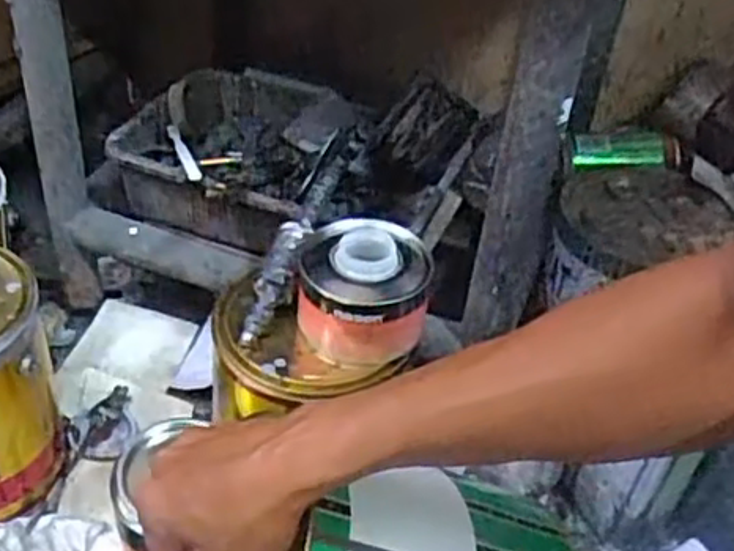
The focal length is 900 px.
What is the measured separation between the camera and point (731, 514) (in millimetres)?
799

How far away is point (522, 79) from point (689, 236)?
0.305 m

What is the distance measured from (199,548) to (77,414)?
0.461 m

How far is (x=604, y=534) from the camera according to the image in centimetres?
81.6

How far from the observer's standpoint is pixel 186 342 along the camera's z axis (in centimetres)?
95.2

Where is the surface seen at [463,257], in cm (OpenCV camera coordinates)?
(11.7, -2.2, 111.6)

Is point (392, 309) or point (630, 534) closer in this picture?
point (392, 309)

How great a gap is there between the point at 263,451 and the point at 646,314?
19.1 centimetres

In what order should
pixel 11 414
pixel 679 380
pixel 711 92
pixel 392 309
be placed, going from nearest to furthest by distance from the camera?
pixel 679 380 → pixel 392 309 → pixel 11 414 → pixel 711 92

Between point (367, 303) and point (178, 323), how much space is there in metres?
0.387

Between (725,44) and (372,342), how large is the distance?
0.581 meters

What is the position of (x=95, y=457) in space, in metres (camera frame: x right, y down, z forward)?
(-0.256, 0.171, 0.829)

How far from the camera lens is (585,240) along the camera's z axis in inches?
33.00

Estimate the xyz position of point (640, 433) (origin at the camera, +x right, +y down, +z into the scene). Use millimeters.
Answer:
(124, 73, 424)

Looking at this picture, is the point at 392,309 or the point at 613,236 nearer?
the point at 392,309

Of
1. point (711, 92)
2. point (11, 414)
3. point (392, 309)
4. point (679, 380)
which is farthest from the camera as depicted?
point (711, 92)

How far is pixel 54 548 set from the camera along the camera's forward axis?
2.414 ft

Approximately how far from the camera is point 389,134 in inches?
31.81

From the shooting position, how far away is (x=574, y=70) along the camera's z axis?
24.29 inches

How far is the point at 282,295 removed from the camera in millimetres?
688

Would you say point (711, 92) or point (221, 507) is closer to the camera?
point (221, 507)

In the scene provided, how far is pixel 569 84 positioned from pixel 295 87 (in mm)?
394

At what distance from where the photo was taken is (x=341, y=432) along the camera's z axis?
1.398 ft
